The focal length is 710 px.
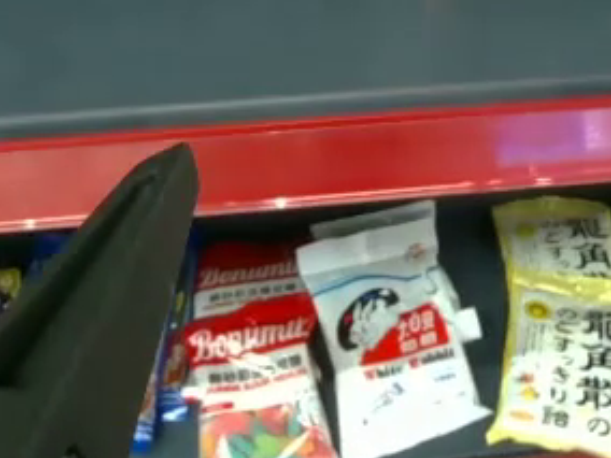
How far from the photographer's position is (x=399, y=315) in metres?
0.668

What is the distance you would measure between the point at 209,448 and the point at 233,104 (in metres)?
0.412

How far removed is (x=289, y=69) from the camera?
1.096 feet

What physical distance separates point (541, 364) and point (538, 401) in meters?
0.037

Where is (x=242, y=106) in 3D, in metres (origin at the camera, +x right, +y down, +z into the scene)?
(-0.027, -0.054, 0.320)

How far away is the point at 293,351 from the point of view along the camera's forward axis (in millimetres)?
655

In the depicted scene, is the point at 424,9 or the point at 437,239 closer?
the point at 424,9

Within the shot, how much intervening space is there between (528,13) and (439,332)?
1.224ft

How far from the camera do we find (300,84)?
32.5cm

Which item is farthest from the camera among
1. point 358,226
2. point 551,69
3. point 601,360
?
point 358,226

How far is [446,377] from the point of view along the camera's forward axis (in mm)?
639

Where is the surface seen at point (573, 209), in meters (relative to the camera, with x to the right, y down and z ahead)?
(0.301, -0.021, 0.757)

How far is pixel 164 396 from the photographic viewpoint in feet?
2.279

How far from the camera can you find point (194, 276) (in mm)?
774

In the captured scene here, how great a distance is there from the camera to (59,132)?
0.331m

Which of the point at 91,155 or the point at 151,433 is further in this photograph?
the point at 151,433

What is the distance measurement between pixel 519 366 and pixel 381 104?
409mm

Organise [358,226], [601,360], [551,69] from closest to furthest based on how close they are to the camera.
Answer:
1. [551,69]
2. [601,360]
3. [358,226]

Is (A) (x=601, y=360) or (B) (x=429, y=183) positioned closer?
(B) (x=429, y=183)

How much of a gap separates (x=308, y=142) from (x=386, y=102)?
0.128ft

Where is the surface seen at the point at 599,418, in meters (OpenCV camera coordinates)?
(0.260, 0.169, 0.598)

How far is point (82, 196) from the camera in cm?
33.3

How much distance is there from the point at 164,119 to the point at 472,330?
1.443 feet
